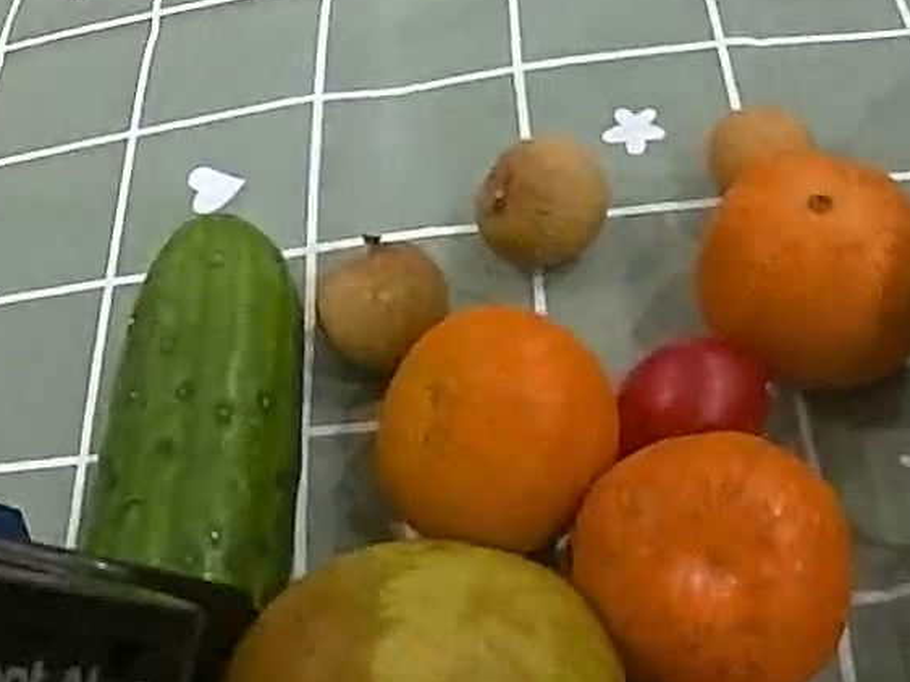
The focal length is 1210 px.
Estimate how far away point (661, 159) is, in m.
0.26
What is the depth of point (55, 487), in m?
0.25
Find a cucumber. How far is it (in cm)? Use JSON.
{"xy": [196, 480], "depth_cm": 20.2}
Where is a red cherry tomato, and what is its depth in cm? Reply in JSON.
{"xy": [699, 385], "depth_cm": 21.0}
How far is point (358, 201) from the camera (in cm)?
27.1
